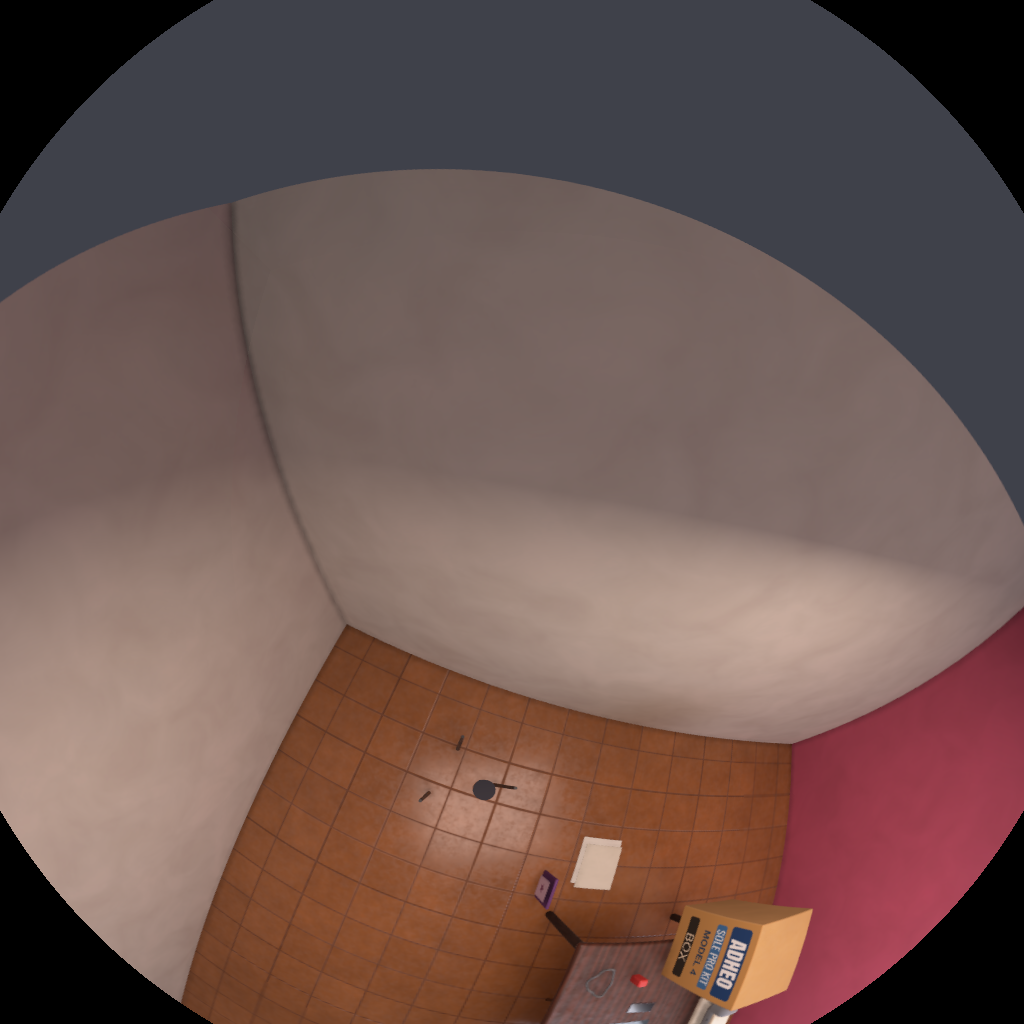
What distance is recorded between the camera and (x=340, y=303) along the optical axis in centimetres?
72.1

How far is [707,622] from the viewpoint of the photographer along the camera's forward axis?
3.786ft

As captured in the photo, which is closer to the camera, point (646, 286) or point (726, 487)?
point (646, 286)

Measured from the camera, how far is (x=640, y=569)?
1063 mm

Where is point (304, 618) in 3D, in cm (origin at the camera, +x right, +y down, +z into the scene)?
(-122.1, 62.7, 179.5)

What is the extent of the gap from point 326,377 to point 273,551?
0.947 m

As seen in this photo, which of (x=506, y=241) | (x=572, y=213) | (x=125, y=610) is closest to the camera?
(x=572, y=213)

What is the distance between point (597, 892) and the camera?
131.3 centimetres

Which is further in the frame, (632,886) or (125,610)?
(632,886)

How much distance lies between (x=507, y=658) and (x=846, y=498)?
5.676 feet

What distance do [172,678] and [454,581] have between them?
128.7 cm

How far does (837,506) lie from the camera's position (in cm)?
67.6

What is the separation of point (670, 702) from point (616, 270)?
213.9 centimetres

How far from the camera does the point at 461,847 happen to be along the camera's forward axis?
149.0cm

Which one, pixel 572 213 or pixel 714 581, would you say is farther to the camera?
pixel 714 581

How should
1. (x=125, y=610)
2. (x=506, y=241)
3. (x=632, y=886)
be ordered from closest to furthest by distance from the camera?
1. (x=506, y=241)
2. (x=125, y=610)
3. (x=632, y=886)

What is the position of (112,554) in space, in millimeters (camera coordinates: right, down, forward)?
(-1156, 123, 556)

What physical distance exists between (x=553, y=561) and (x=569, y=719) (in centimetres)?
169.0

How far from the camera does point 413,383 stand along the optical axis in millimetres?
840

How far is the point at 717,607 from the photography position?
1.082m

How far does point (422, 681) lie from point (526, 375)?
7.199 ft

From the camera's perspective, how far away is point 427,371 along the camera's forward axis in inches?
31.73

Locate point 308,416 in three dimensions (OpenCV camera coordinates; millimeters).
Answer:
(-676, -317, 1027)
